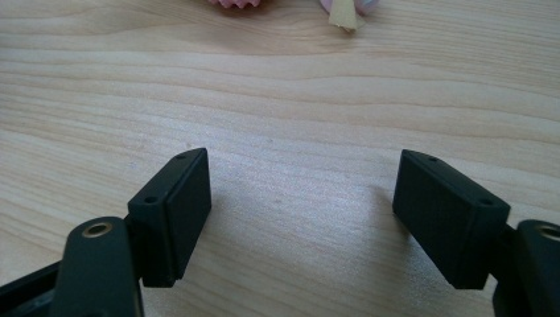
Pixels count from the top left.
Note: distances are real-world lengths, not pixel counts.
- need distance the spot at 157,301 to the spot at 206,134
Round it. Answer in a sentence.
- The actual distance between the spot at 157,301 and the spot at 206,134 is close to 0.06 m.
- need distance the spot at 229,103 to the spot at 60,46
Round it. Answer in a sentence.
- The actual distance between the spot at 229,103 and the spot at 60,46 is close to 0.10 m.
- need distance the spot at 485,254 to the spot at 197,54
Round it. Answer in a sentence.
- The actual distance between the spot at 485,254 and the spot at 197,54 is close to 0.14 m.
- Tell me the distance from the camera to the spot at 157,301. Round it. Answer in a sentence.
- The distance between the lens and the spot at 157,301 is 0.09 m.
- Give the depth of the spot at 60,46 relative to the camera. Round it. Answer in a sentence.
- The estimated depth of the spot at 60,46 from the camera is 0.14 m.
